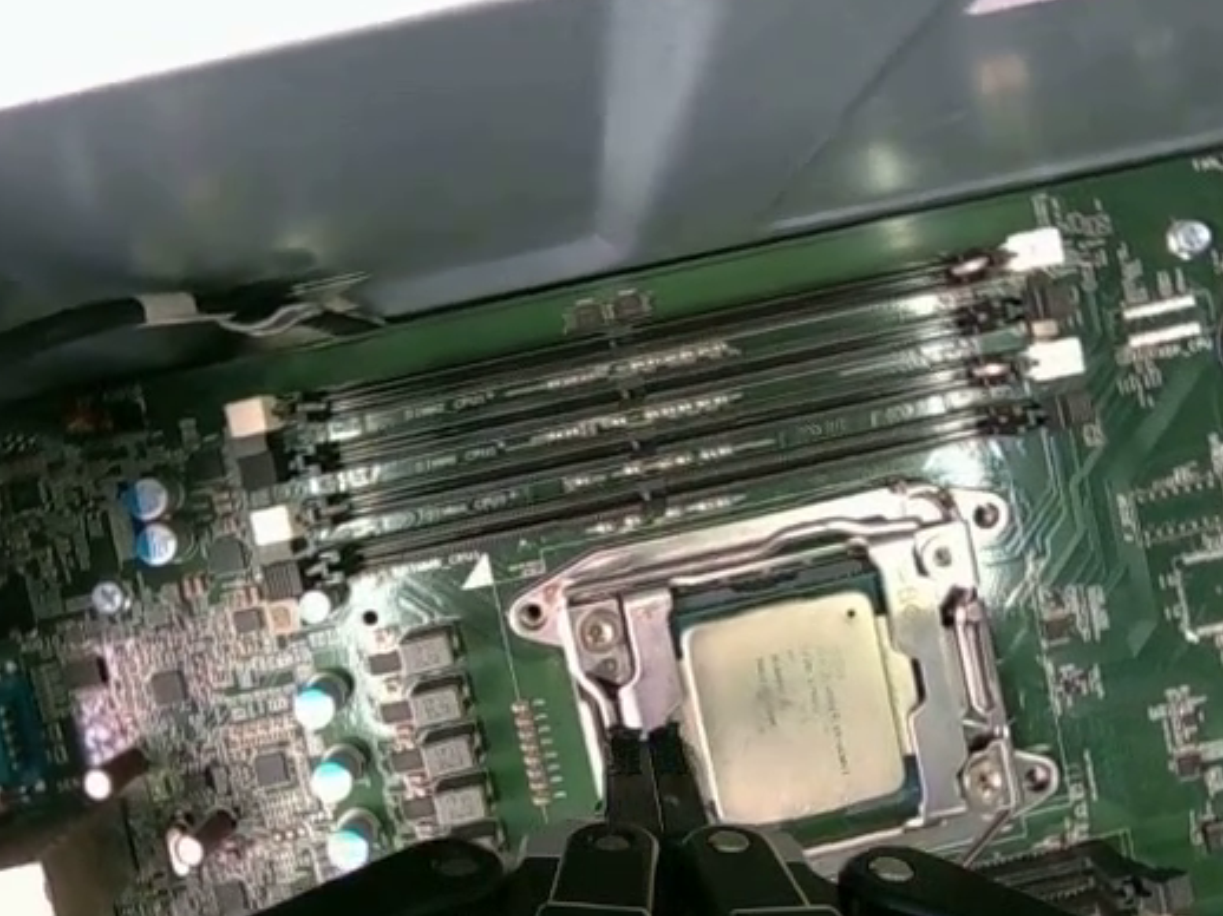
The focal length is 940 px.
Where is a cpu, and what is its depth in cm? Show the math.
Position in the image: (799, 697)
Edges: (698, 733), (908, 680)
Size in pixels = sqrt((908 - 698)^2 + (733 - 680)^2) = 217 px
True size ≈ 4.4 cm
Depth = focal length * true size / size in pixels = 940 * 4.4 / 217 = 19.1 cm
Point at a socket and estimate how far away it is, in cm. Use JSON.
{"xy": [959, 626], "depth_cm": 18.8}
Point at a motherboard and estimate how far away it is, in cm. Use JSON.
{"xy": [1219, 555], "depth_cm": 19.5}
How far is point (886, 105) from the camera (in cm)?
11.4
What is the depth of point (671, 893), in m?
0.116
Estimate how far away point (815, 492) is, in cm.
19.1
